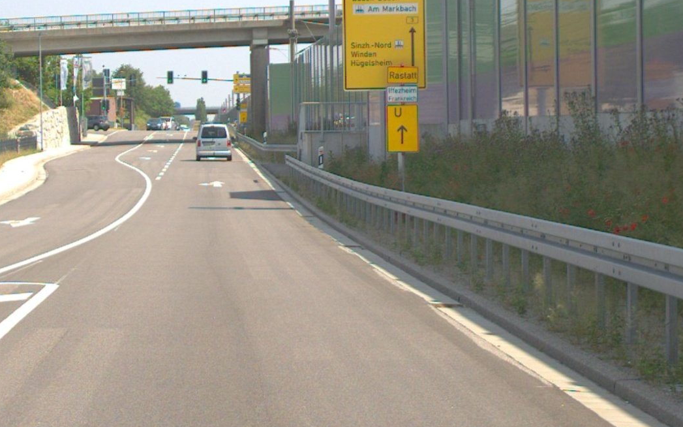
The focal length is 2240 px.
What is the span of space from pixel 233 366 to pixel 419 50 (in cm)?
3652

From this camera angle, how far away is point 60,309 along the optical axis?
67.1 feet

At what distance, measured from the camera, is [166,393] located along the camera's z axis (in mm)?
13235

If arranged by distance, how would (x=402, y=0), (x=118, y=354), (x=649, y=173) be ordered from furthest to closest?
(x=402, y=0), (x=649, y=173), (x=118, y=354)

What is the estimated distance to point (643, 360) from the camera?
579 inches

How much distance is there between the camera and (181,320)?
18907 mm

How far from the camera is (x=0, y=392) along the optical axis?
43.2ft

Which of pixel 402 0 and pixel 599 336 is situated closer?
pixel 599 336

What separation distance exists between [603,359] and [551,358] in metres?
0.80

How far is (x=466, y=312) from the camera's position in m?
20.6

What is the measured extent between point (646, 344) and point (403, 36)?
3502cm

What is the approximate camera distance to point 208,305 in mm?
20865

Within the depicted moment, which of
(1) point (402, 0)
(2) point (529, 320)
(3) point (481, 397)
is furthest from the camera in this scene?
(1) point (402, 0)

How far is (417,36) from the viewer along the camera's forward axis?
168 ft

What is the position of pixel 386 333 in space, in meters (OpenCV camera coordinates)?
(0.36, 0.95, 17.79)

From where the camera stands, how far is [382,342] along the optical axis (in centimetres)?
1690

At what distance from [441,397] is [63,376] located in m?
2.55

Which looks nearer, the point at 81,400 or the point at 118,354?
the point at 81,400

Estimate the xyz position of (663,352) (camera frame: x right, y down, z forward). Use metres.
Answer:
(2.27, 0.97, 15.93)

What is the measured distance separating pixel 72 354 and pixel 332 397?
10.5 feet

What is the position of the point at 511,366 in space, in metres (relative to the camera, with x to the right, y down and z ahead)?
(1.14, 1.02, 15.19)

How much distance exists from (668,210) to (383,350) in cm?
756

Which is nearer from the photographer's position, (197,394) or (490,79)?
(197,394)
